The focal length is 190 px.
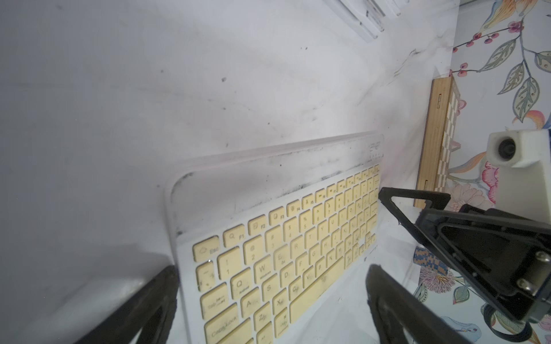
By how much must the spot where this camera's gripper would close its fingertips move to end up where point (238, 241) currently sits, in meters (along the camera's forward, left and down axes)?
(0.017, 0.020, -0.010)

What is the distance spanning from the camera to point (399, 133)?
0.289 meters

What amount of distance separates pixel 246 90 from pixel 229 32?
28 millimetres

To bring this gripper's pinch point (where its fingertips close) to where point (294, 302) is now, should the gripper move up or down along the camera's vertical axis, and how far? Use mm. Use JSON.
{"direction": "down", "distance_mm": 47}

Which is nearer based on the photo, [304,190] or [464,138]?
[304,190]

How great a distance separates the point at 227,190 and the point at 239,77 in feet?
0.193

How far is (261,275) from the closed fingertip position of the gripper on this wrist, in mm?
33

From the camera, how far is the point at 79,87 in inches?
2.64

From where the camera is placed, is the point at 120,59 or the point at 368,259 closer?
the point at 120,59

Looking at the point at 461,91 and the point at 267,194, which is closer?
the point at 267,194

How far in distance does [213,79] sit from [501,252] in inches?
8.34

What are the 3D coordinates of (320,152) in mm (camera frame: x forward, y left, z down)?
(157, -38, -12)

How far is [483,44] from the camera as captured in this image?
1.581ft

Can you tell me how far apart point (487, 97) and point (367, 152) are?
1.728 ft

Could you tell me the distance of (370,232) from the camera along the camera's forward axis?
24.2 centimetres

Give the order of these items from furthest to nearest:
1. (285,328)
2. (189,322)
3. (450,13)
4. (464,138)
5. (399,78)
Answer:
1. (464,138)
2. (450,13)
3. (399,78)
4. (285,328)
5. (189,322)

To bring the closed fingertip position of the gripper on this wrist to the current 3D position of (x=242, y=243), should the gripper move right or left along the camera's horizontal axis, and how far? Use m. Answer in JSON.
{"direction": "left", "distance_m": 0.018}

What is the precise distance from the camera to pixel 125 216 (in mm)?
81

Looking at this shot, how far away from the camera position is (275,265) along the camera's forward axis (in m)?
0.131

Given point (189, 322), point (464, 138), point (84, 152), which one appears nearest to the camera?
point (84, 152)

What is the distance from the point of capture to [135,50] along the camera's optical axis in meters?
0.076

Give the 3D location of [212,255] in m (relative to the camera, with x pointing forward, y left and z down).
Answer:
(0.103, 0.032, 0.044)

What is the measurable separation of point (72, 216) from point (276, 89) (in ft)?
0.370

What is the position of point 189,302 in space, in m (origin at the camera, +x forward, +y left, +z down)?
(0.096, 0.042, 0.063)

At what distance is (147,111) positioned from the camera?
81mm

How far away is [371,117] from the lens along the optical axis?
21.9cm

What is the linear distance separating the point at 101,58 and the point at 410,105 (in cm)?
37.2
